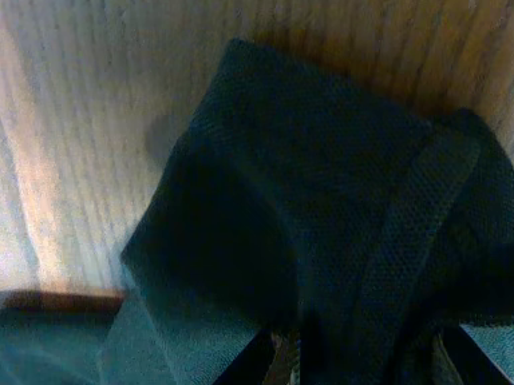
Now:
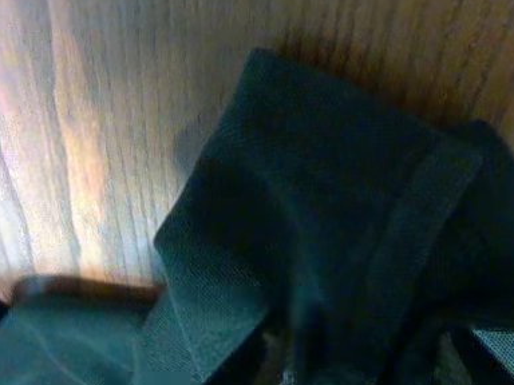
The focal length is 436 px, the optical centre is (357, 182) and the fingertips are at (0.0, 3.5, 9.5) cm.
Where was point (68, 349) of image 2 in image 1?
[31, 368]
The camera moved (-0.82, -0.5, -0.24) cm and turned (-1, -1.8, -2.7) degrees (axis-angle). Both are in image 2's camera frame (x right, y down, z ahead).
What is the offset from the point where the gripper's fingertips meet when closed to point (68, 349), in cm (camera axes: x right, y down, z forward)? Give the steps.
In image 1: (31, 368)
Lens distortion: small
Corrected for the turn = (31, 368) rotated by (1, 1.8, 2.7) degrees = (46, 340)
Parallax in x = 46 − 68 = -22 px
Pixels from centre = 46 − 357 = -311 px
Depth = (focal length × move right − pixels from centre × move ahead) / parallax = (436 × (-0.82) − (-311) × (-0.24)) / (-22) = (-357.52 − 74.64) / (-22) = -432.16 / (-22) = 19.6 cm
Right of the camera ≈ -13.1 cm
Down from the camera ≈ 7.7 cm
Offset = (right, down, depth) − fingertips = (-13.1, 7.7, 19.6) − (0.0, 3.5, 9.5) = (-13.1, 4.2, 10.1) cm
Is that point where the fingertips would close? no
